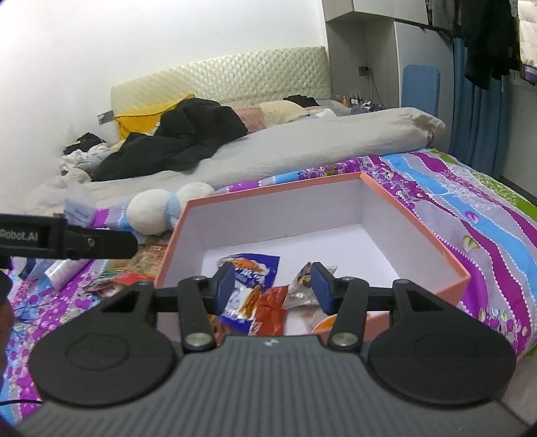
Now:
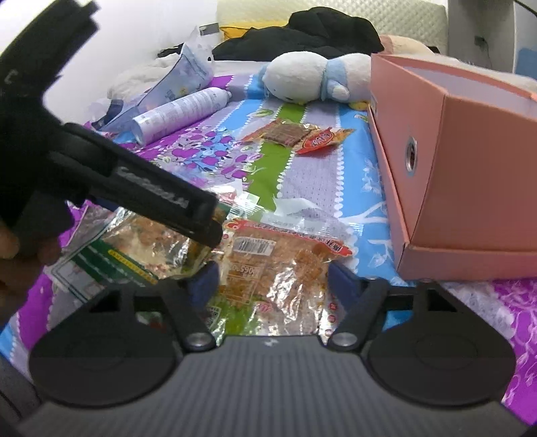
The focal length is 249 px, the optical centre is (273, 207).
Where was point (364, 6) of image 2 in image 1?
[243, 69]
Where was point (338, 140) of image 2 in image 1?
hidden
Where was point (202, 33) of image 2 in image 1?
[100, 122]
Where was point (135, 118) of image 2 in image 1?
[45, 272]
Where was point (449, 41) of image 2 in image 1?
[332, 81]
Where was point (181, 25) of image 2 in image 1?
[81, 116]
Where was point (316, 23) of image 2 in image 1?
[182, 121]
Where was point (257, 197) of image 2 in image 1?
hidden
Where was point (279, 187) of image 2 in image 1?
hidden
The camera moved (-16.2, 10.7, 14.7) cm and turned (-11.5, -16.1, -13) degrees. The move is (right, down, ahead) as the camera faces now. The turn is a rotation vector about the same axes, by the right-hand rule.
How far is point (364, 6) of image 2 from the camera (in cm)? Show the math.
Same point in image 1: (243, 69)
Lens distortion: too large to triangulate
Depth ~ 126.2 cm
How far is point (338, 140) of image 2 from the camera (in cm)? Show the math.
Same point in image 1: hidden, so can't triangulate
Depth ~ 30.0 cm
